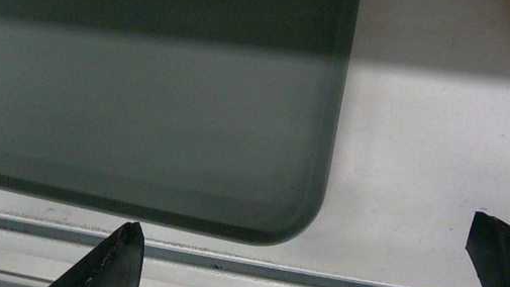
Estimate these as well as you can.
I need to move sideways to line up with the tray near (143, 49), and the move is 9 cm left.
